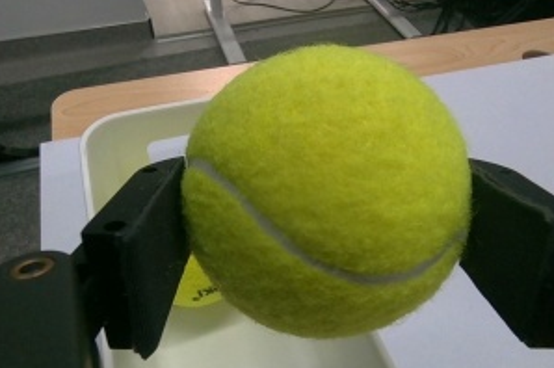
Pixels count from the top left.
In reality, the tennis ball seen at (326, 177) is 0.066 meters wide.
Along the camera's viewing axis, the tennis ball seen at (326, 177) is 0.079 meters out.
